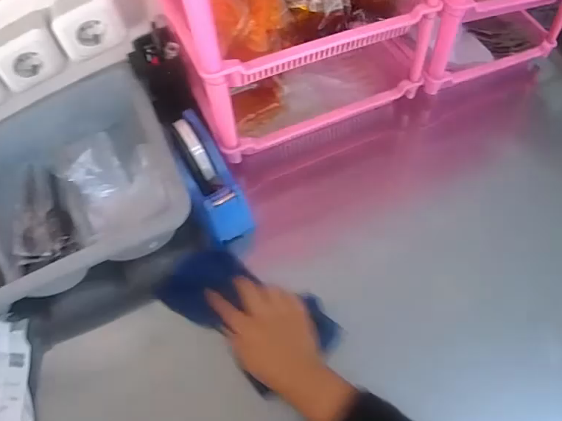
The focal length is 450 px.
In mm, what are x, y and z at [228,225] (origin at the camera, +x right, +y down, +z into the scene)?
(-64, 18, 548)

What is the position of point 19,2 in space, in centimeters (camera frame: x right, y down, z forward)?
(-30.1, -25.9, 43.5)

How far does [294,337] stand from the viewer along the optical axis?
0.456m

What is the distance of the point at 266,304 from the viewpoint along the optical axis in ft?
1.551

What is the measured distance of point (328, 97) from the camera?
67.7 cm

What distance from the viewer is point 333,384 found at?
42.5 centimetres

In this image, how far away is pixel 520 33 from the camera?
0.670 m

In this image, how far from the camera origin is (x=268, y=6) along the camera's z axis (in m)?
0.466

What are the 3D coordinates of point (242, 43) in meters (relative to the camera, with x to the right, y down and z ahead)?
(-0.039, -0.187, 0.480)

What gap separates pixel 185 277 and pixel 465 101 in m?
0.537

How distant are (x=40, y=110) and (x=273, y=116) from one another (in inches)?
14.36

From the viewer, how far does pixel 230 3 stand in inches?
18.70

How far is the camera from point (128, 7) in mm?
558

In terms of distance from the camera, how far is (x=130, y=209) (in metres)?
0.527
